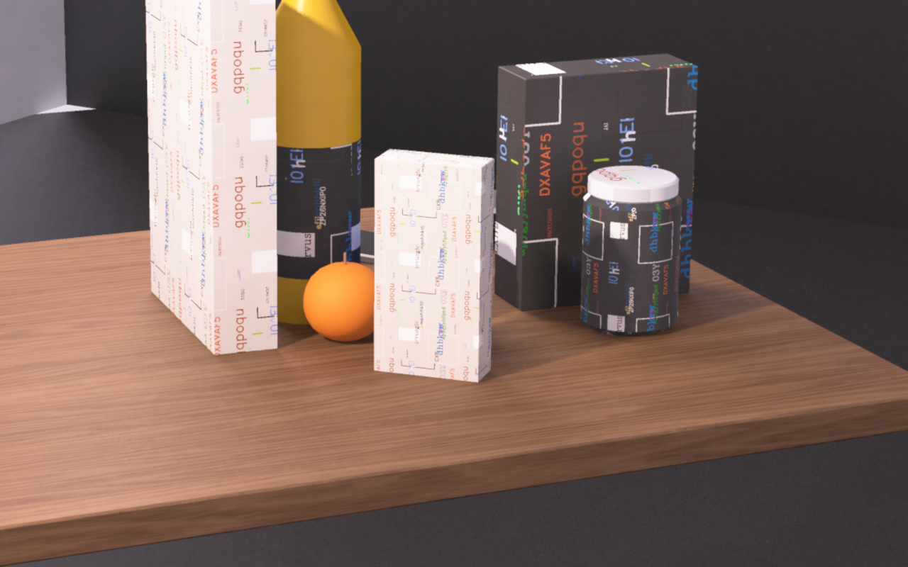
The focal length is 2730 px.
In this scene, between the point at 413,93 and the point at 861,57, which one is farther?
the point at 413,93

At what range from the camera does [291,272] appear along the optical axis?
2.323m

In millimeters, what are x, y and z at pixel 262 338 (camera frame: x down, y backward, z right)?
(46, -2258, -158)

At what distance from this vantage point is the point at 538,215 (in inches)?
92.85

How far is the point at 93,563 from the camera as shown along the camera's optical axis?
4060 millimetres

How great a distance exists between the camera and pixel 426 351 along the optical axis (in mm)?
2194

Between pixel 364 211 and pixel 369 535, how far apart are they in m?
1.552

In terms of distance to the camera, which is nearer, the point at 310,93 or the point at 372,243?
the point at 310,93

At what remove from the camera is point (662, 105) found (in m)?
2.378

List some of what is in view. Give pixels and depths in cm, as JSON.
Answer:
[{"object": "jar", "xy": [630, 251], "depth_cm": 228.5}]

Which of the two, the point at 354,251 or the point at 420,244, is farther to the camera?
the point at 354,251

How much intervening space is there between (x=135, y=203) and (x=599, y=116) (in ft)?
12.541

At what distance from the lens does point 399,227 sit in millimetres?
2172

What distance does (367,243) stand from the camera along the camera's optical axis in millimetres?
2554

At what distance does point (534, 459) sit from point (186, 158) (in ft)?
1.434

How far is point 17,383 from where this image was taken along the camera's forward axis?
7.122ft

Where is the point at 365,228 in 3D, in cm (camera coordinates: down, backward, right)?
(-5.3, -263.6, -8.5)

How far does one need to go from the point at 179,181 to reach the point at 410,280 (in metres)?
0.243
